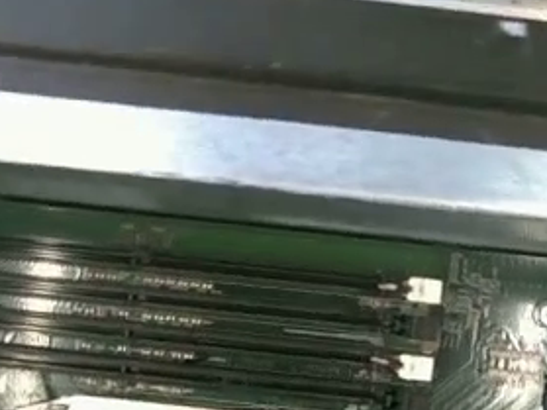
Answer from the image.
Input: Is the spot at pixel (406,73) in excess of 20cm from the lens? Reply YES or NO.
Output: NO
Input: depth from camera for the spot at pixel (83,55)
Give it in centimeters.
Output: 7.5cm
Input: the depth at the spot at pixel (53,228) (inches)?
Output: 8.8in
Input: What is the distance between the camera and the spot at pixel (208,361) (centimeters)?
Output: 22.0cm
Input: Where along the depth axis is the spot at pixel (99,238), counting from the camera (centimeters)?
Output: 22.3cm
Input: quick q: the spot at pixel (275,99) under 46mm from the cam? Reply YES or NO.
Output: NO
